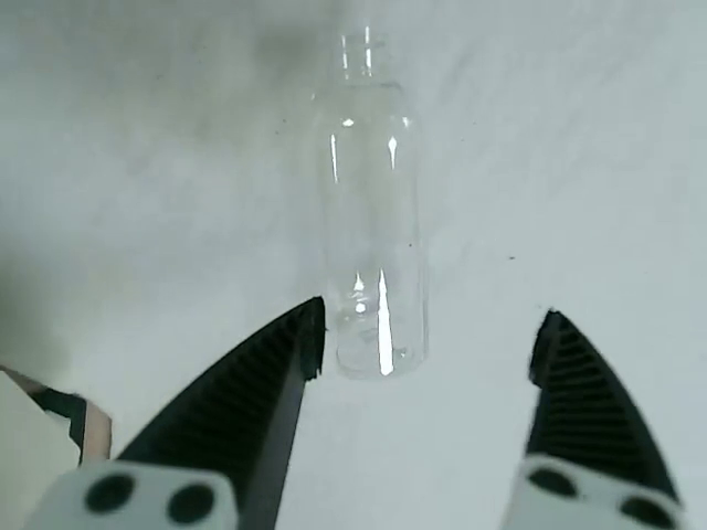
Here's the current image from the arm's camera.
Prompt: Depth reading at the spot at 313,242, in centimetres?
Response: 19.6 cm

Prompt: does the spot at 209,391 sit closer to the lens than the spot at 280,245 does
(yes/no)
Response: yes

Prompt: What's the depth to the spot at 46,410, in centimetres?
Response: 18.1 cm

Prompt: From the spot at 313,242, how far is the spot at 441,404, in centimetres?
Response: 10.3 cm

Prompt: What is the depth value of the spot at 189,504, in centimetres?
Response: 7.2 cm

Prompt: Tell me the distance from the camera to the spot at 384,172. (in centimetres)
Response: 19.7 cm

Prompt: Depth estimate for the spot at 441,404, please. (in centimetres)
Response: 23.7 cm

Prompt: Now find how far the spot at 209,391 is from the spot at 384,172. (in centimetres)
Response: 12.2 cm

